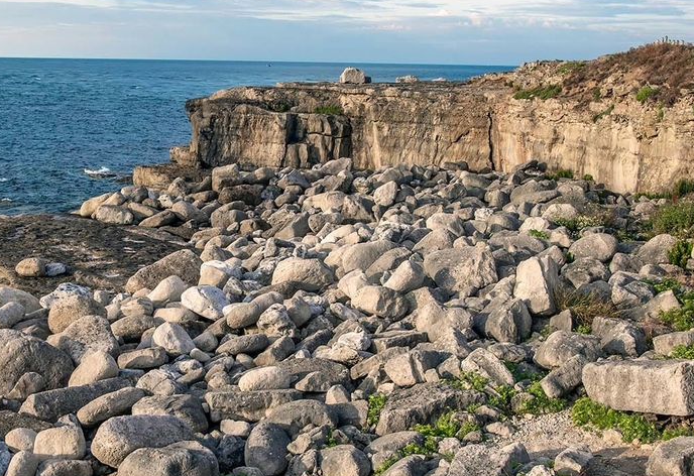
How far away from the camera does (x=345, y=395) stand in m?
11.8

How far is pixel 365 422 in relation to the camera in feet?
36.9

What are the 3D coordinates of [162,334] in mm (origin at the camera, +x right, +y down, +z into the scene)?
(-2870, 1505, 13685)

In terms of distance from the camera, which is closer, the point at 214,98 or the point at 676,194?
the point at 676,194

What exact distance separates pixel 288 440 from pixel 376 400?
1.53 metres

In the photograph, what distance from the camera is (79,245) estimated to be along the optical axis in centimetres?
2052

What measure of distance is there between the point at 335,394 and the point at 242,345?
8.11 ft

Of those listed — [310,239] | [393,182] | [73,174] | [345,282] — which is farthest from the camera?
[73,174]

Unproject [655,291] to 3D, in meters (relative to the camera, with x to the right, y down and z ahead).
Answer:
(5.08, 0.91, 15.69)

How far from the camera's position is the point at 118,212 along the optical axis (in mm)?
24277

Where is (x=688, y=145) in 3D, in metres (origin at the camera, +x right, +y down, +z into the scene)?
(8.15, -2.21, 22.93)

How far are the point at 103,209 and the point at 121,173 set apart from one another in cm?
1617

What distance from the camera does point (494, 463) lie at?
9.59 m

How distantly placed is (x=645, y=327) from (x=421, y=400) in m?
4.34

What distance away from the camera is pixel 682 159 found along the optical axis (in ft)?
75.6

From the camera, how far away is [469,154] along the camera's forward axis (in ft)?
98.2

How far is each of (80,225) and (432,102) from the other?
12.9m

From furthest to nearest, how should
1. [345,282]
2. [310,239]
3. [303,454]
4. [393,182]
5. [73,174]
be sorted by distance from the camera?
1. [73,174]
2. [393,182]
3. [310,239]
4. [345,282]
5. [303,454]

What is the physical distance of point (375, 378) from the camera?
12.4 metres

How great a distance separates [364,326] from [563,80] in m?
16.0

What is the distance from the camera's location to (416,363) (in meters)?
12.2

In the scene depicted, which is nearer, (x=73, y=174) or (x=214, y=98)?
(x=214, y=98)

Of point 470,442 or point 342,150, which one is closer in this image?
point 470,442
